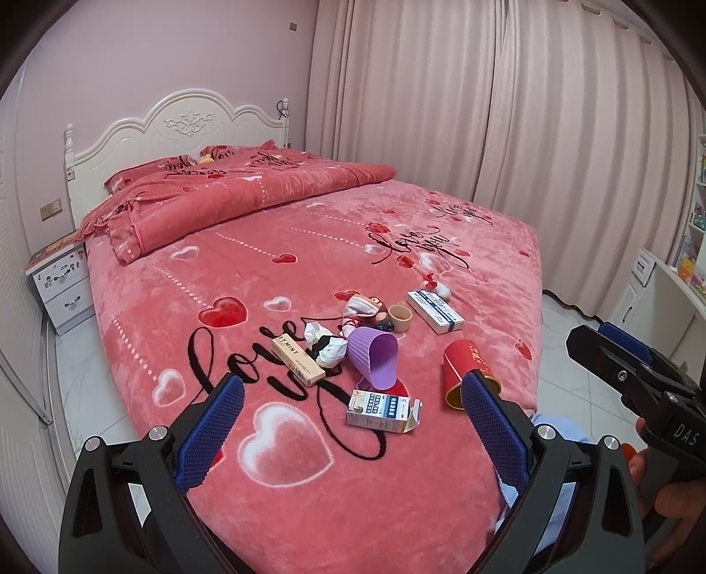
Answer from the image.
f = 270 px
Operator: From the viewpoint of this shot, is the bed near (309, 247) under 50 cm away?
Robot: No
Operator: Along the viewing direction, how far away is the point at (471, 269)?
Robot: Estimated at 67.6 cm.
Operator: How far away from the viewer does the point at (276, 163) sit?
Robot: 139.4 cm.
